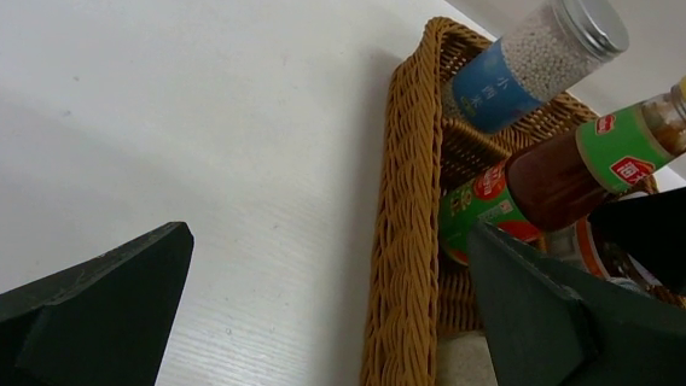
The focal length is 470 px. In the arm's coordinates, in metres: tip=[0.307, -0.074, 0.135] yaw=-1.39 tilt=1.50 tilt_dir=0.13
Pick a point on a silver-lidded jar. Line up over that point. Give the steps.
Silver-lidded jar: pixel (574, 34)
Spot straight below the gripper: (199, 331)
Offset right in the image ≈ 0.160 m
Offset up in the image ≈ 0.172 m
Image right, in the arm's axes = (cos(yaw), sin(yaw)) = (cos(-1.39), sin(-1.39)) = (0.180, -0.984)
Image up, in the arm's axes = (-sin(yaw), cos(yaw)) = (0.984, 0.180)
Move = offset right · image right + offset up · image up = 0.160 · (0.180, -0.984) + 0.172 · (0.984, 0.180) = (0.198, -0.126) m
Goal = tip + move = (0.307, -0.074) + (0.198, -0.126) = (0.505, -0.200) m
Distance to move = √(0.198² + (-0.126)²) = 0.235 m
Lined up already (within 0.02 m)? 0.235 ≥ 0.02, so no
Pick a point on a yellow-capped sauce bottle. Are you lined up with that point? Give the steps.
Yellow-capped sauce bottle: pixel (552, 182)
Spot straight below the gripper: (199, 331)
Offset right in the image ≈ 0.145 m
Offset up in the image ≈ 0.073 m
Image right, in the arm's axes = (cos(yaw), sin(yaw)) = (cos(-1.39), sin(-1.39)) = (0.180, -0.984)
Image up, in the arm's axes = (-sin(yaw), cos(yaw)) = (0.984, 0.180)
Move = offset right · image right + offset up · image up = 0.145 · (0.180, -0.984) + 0.073 · (0.984, 0.180) = (0.098, -0.130) m
Goal = tip + move = (0.307, -0.074) + (0.098, -0.130) = (0.405, -0.204) m
Distance to move = √(0.098² + (-0.130)²) = 0.163 m
Lined up (within 0.02 m)? 0.163 ≥ 0.02, so no
